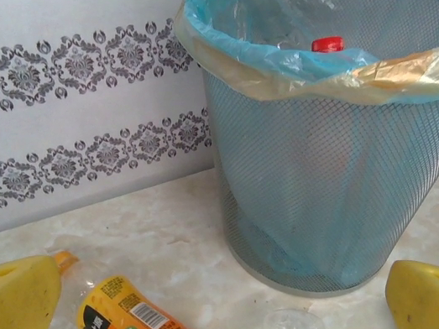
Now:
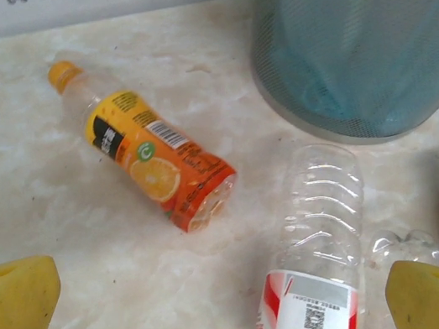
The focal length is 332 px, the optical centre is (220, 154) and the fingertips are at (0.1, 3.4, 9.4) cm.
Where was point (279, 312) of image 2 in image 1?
out of view
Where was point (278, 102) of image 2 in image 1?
[249, 265]
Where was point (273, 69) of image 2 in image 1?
[241, 235]
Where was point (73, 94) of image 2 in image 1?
[68, 283]
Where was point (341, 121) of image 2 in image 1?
[306, 278]
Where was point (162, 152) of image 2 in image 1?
out of view
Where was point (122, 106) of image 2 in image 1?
[109, 293]
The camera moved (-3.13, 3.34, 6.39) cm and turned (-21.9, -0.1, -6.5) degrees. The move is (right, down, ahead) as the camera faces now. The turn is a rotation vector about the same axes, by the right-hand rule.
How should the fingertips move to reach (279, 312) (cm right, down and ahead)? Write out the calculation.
In image 1: out of view, so can't triangulate
Depth ≈ 20.4 cm
Right of the camera = (x - centre x) * depth / focal length = (279 - 220) * 20.4 / 332 = 3.6 cm
Down from the camera = (y - centre y) * depth / focal length = (312 - 154) * 20.4 / 332 = 9.7 cm
Offset = (right, down, depth) - fingertips = (3.6, 9.7, 20.4) - (0.1, 3.4, 9.4) = (3.5, 6.3, 11.0) cm
Between the fingers? no
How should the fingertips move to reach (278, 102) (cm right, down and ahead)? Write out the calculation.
In image 1: (249, 265)
Lens distortion: small
Corrected for the turn = (249, 265) rotated by (21.9, 0.1, 6.5) degrees = (243, 137)
Shift in x = 243 - 278 = -35 px
Pixels from centre = 243 - 220 = 23 px
Depth = (focal length * move right - pixels from centre * move ahead) / shift = (332 * (-3.13) - 23 * 6.39) / (-35) = (-1039.16 - 146.97) / (-35) = -1186.13 / (-35) = 33.9 cm
Right of the camera = (x - centre x) * depth / focal length = (278 - 220) * 33.9 / 332 = 5.9 cm
Down from the camera = (y - centre y) * depth / focal length = (102 - 154) * 33.9 / 332 = -5.3 cm
Offset = (right, down, depth) - fingertips = (5.9, -5.3, 33.9) - (0.1, 3.4, 9.4) = (5.8, -8.7, 24.5) cm
Between the fingers? no
